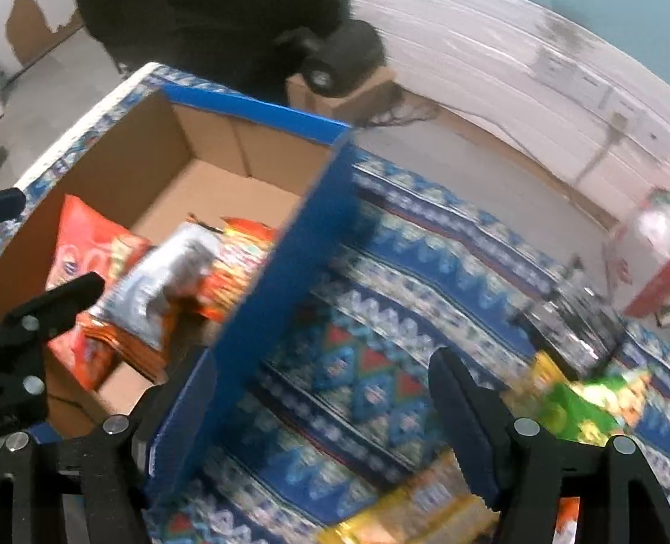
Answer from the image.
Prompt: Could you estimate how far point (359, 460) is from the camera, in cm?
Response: 25.0

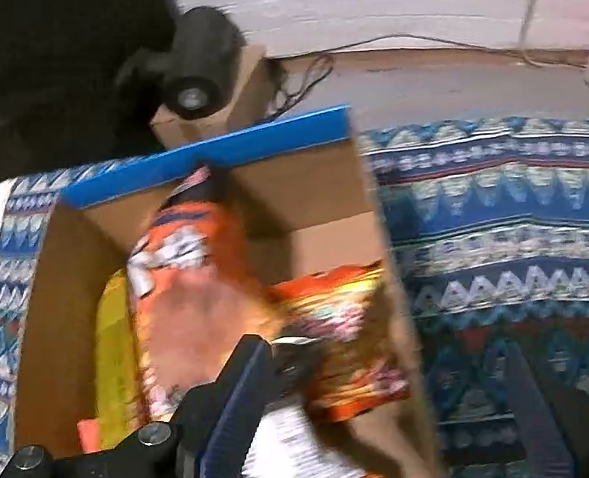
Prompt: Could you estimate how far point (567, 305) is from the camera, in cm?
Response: 25.6

